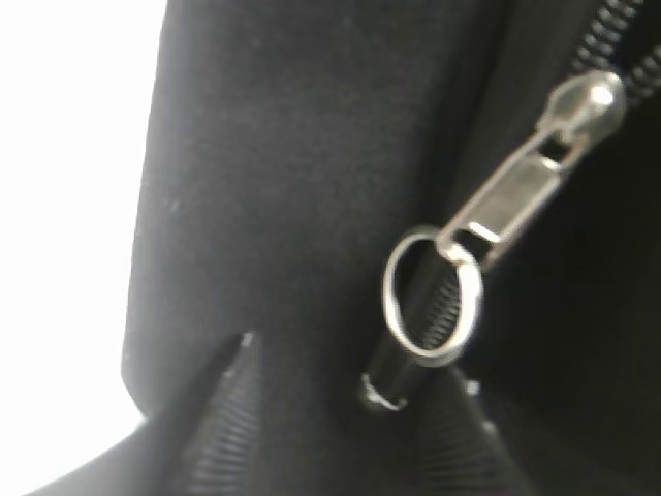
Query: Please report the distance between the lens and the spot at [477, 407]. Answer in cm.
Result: ~8.5 centimetres
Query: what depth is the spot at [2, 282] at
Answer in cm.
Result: ~17.2 centimetres
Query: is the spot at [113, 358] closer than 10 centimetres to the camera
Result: nope
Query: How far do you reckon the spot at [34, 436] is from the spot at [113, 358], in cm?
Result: ~2.9 centimetres
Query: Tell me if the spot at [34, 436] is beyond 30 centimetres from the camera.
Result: nope
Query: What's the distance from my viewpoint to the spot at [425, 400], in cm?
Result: ~11.4 centimetres
